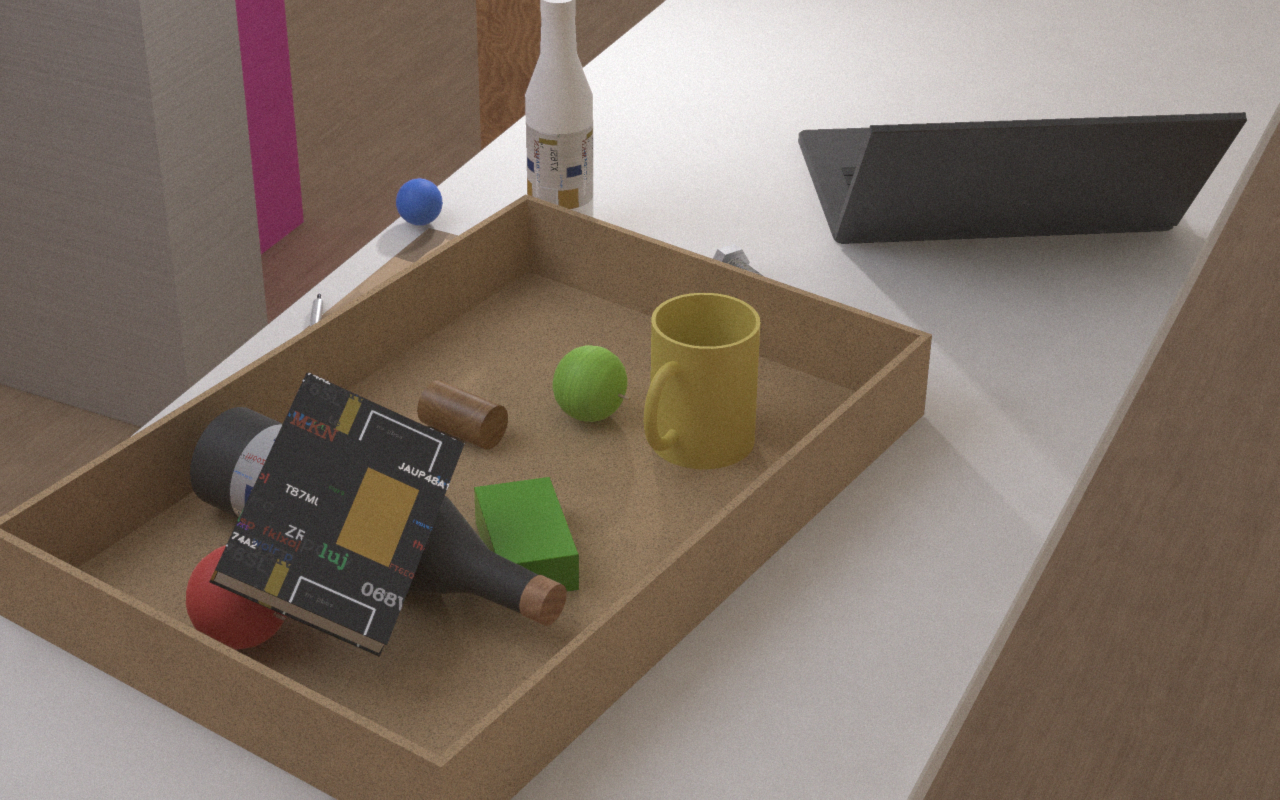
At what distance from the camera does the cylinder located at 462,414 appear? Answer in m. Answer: 1.62 m
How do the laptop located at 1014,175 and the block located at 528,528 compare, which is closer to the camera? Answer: The block
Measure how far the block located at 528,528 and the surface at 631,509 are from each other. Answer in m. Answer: 0.10 m
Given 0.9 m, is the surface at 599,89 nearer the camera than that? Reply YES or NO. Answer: NO
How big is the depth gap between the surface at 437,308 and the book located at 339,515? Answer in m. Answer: 0.37 m
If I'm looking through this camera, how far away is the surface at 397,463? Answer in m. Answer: 1.44 m
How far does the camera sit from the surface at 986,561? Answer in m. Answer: 1.53 m
